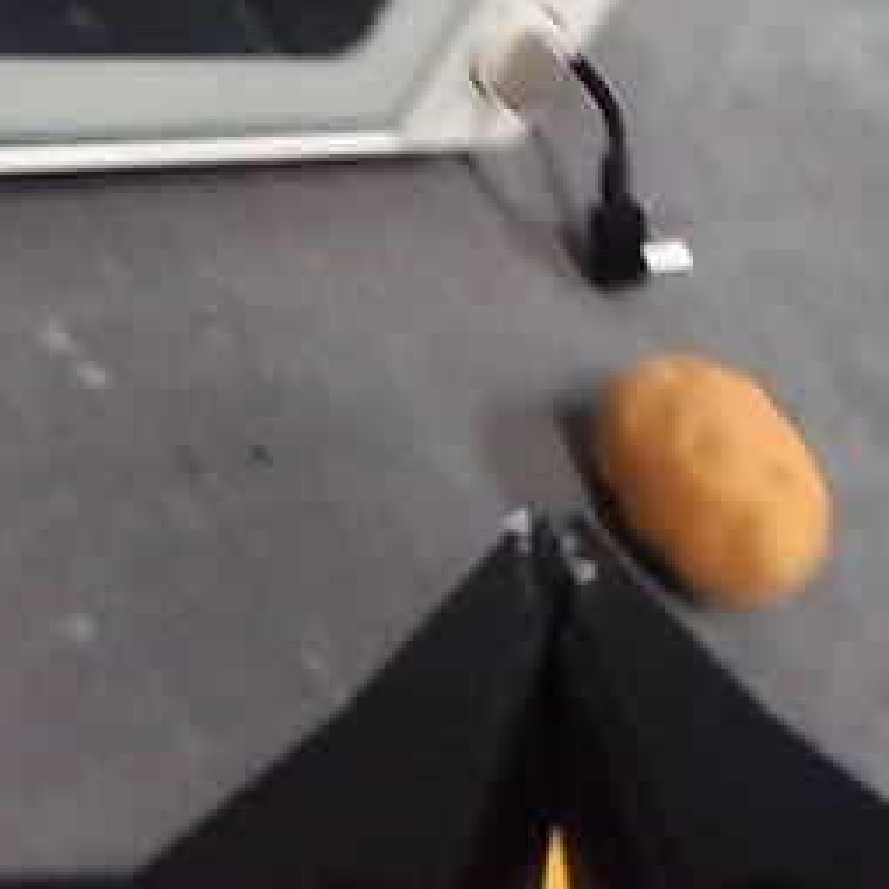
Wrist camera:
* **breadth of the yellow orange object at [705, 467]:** 8.8 cm
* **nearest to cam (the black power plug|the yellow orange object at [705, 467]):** the yellow orange object
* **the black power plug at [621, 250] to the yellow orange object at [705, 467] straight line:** 13.2 cm
